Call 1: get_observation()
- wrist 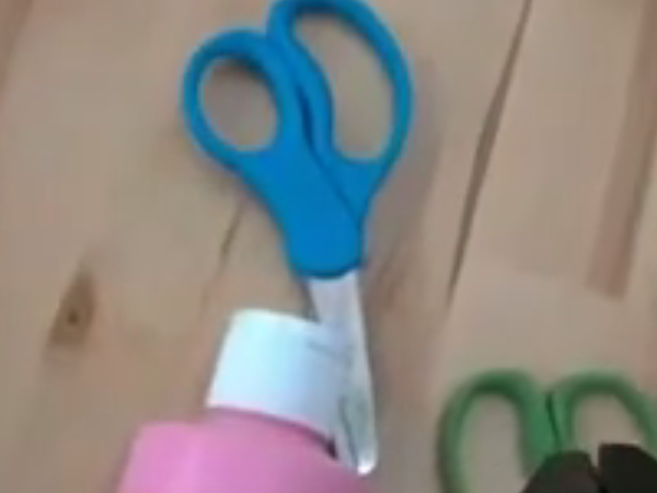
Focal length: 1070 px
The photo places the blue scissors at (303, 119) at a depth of 27.0 cm.
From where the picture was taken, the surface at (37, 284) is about 25.7 cm away.
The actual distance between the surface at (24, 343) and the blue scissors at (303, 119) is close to 8.4 cm.
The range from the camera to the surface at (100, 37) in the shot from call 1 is 27.8 cm.
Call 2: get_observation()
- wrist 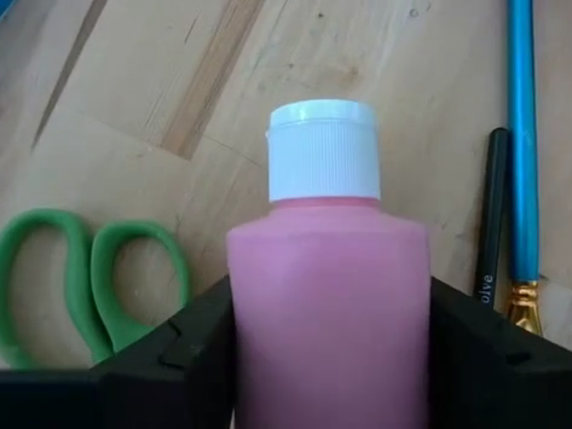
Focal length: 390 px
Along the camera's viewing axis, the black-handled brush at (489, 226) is 12.3 cm out.
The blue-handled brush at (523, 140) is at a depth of 12.3 cm.
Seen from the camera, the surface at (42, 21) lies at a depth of 11.6 cm.
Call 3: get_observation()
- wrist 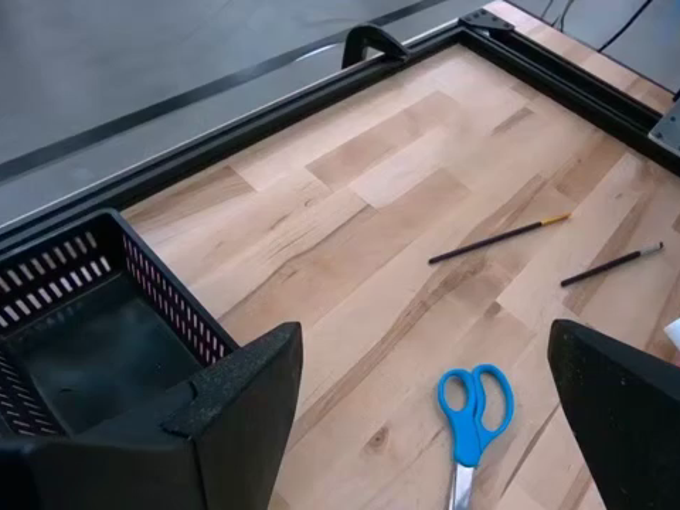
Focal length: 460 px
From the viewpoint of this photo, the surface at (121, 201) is 38.9 cm away.
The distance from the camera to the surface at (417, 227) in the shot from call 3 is 41.9 cm.
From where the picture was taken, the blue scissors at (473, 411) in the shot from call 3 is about 31.4 cm away.
